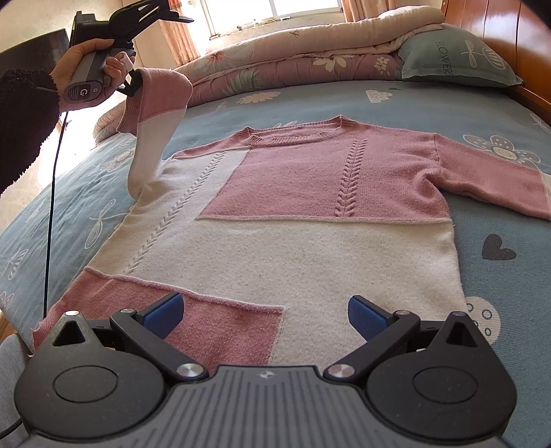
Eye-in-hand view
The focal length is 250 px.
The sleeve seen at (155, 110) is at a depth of 36.8 centimeters.
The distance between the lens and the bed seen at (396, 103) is 48.2 centimeters.
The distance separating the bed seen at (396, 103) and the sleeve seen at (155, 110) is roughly 51.1 centimeters.
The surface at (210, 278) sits 23.5 centimeters from the camera.
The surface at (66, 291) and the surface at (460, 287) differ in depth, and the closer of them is the surface at (460, 287).
